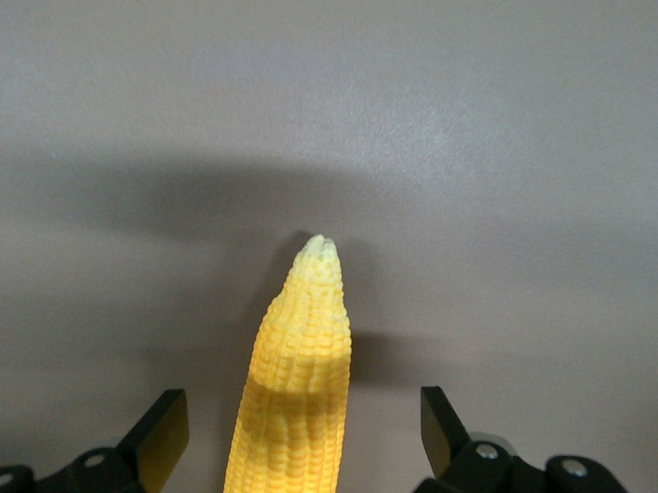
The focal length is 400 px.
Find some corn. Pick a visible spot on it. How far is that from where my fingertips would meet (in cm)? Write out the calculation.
Where the fingertips would meet: at (305, 392), depth ≈ 16.4 cm
Corn: at (286, 446), depth ≈ 14.9 cm
Ahead = object depth - fingertip depth = 14.9 - 16.4 = -1.5 cm
Right of the fingertips ≈ -0.6 cm
Down from the fingertips ≈ 1.5 cm
Total distance = √(ahead² + right² + down²) = √((-1.5)² + (-0.6)² + 1.5²) = 2.2 cm
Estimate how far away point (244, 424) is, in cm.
15.5
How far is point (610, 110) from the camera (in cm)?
16.7
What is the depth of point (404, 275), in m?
0.180
